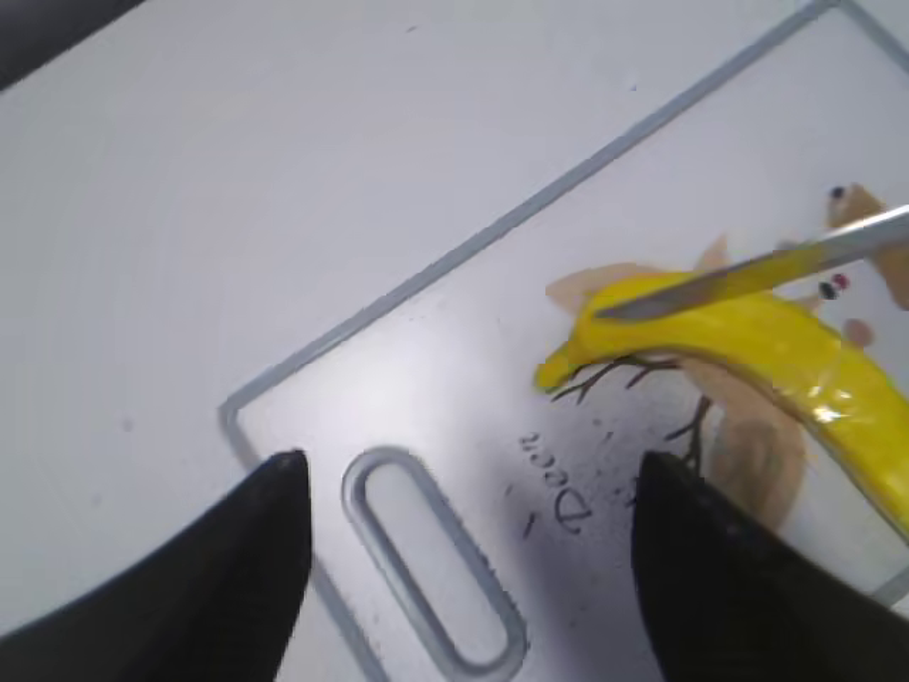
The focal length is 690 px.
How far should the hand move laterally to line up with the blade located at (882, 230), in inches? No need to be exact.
7in to the right
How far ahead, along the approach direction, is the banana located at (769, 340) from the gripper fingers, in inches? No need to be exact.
6in
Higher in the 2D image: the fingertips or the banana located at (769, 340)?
The banana located at (769, 340)
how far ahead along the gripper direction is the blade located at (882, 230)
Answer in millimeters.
197mm
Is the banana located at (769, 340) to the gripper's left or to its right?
Right
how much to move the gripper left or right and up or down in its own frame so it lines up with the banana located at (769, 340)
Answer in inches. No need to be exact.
5in to the right and 1in down
